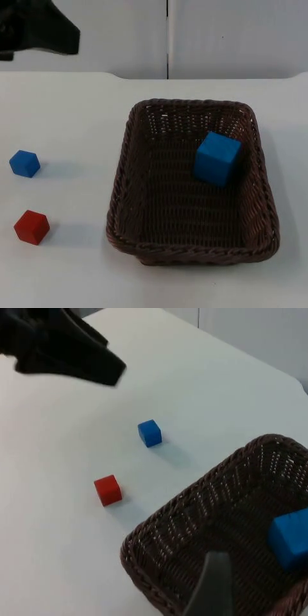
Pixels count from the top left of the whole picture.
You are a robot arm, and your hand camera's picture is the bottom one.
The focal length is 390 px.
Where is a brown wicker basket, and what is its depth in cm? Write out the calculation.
Pixel: (181, 520)
Opposite edges: (205, 474), (307, 605)
Size in pixels = sqrt((307 - 205)**2 + (605 - 474)**2) = 166 px
Physical size ~ 19.6 cm
Depth = focal length * physical size / size in pixels = 390 * 19.6 / 166 = 46.0 cm
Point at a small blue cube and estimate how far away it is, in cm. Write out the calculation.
Pixel: (149, 433)
Opposite edges: (145, 421), (155, 445)
Size in pixels = sqrt((155 - 145)**2 + (445 - 421)**2) = 26 px
Physical size ~ 4.1 cm
Depth = focal length * physical size / size in pixels = 390 * 4.1 / 26 = 61.5 cm
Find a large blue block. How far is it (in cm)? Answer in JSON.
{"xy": [297, 538], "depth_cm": 45.3}
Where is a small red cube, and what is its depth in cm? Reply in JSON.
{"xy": [108, 489], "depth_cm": 54.5}
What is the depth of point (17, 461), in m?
0.61
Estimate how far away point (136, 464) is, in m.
0.61
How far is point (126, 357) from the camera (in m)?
0.81
